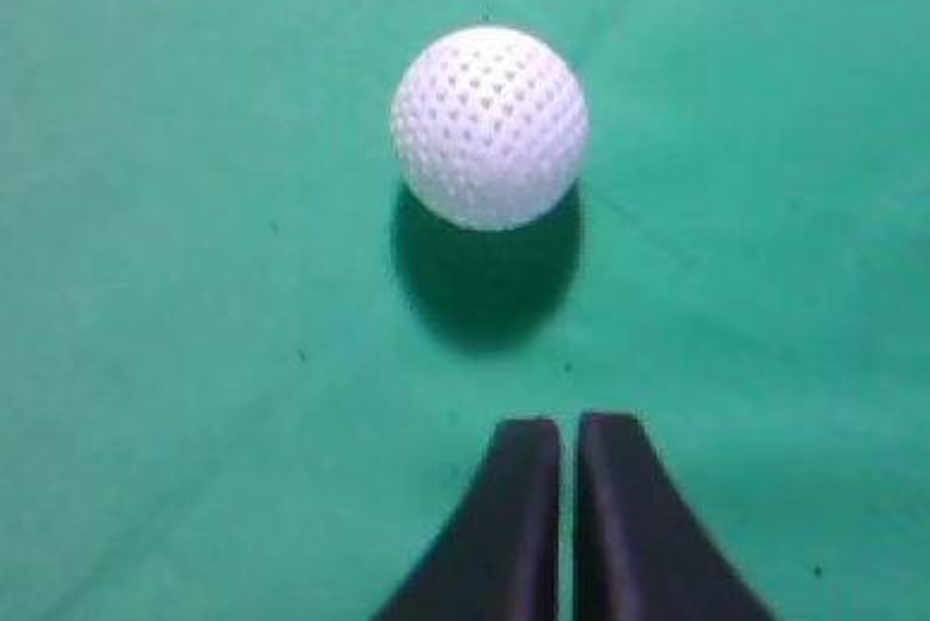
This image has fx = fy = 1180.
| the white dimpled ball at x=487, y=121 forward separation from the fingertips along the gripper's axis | 110 millimeters |
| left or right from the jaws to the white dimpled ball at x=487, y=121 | left |
